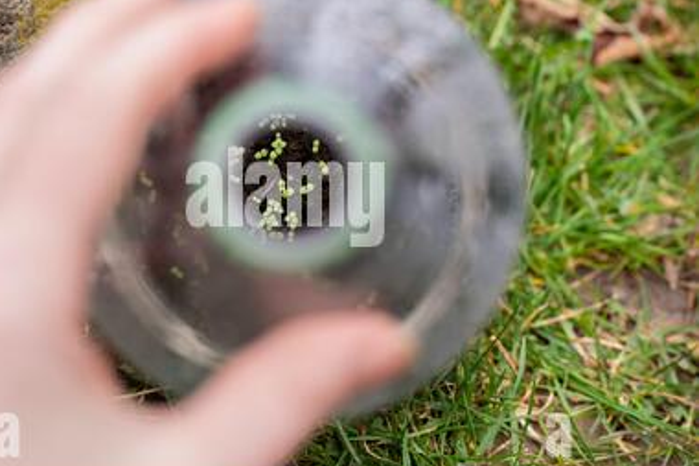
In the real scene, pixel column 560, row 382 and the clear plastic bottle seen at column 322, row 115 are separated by 20.3 centimetres, point to point.
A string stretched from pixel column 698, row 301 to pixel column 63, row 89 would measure 35.6 centimetres.
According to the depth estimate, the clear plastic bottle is 44.7 centimetres from the camera.
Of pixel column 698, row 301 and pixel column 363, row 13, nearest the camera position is pixel column 363, row 13.
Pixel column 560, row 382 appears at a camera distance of 61.9 centimetres.
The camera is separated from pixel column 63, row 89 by 36.3 centimetres.
